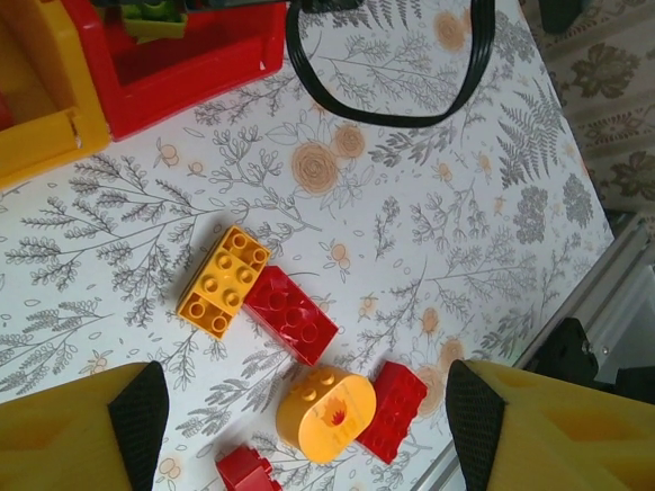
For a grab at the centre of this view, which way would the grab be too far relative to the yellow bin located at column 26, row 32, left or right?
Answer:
right
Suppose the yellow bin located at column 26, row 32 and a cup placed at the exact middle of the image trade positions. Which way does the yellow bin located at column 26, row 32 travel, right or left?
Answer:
right
